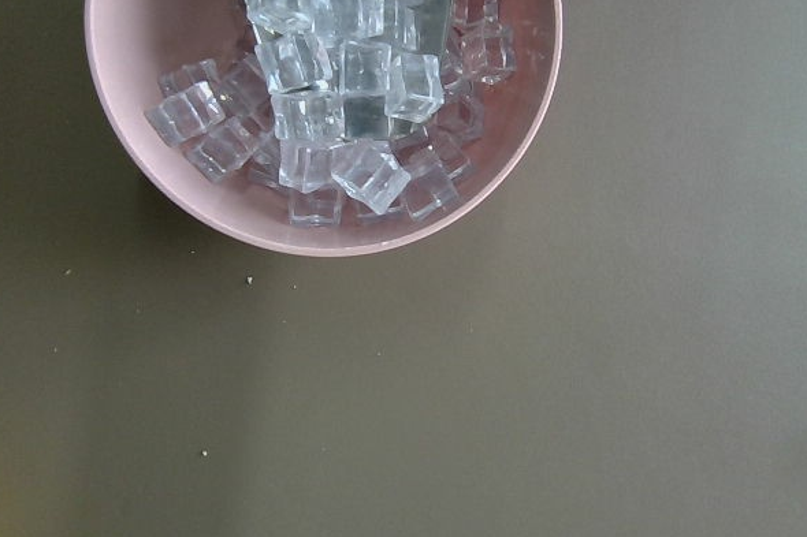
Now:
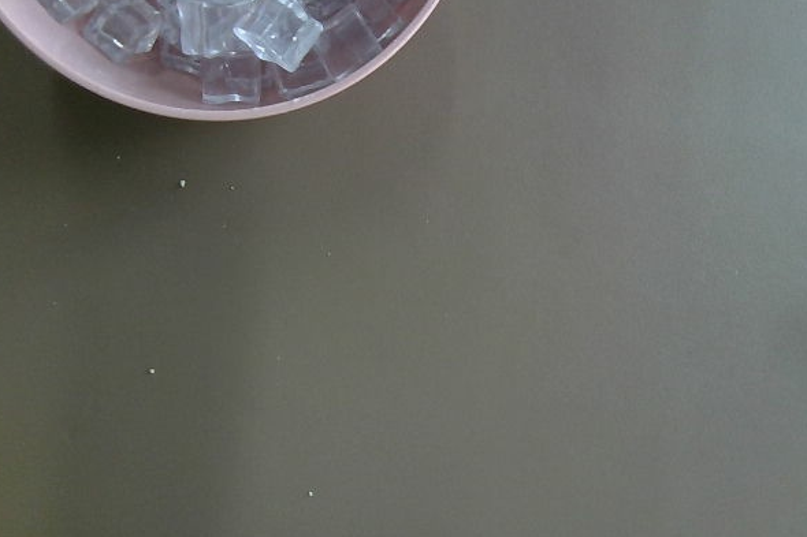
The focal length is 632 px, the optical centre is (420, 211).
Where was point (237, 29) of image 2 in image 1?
[335, 174]
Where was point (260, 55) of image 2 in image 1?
[350, 193]
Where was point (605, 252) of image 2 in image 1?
[632, 369]
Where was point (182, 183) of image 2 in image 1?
[249, 280]
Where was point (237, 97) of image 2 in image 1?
[317, 218]
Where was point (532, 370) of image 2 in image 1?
[558, 476]
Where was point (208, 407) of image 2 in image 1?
[254, 492]
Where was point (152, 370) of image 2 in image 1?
[205, 453]
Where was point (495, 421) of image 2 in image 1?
[520, 522]
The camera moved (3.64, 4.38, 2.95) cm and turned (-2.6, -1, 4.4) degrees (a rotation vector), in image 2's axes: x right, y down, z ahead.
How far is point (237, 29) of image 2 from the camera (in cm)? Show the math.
In image 1: (335, 174)
Lens distortion: small
Corrected for the turn = (335, 174) rotated by (2.6, 1, -4.4) degrees = (342, 151)
Parallax in y = 151 - 29 = 122 px
Pixels from centre = 151 - 211 = -60 px
Depth = (focal length × move down - pixels from centre × move ahead) / parallax = (632 × 4.38 - (-60) × 2.95) / 122 = (2768.16 - (-177)) / 122 = 2945.16 / 122 = 24.1 cm
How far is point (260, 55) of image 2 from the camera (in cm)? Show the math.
In image 1: (350, 193)
Lens distortion: small
Corrected for the turn = (350, 193) rotated by (2.6, 1, -4.4) degrees = (359, 169)
Parallax in y = 169 - 55 = 114 px
Pixels from centre = 169 - 211 = -42 px
Depth = (focal length × move down - pixels from centre × move ahead) / parallax = (632 × 4.38 - (-42) × 2.95) / 114 = (2768.16 - (-123.9)) / 114 = 2892.06 / 114 = 25.4 cm
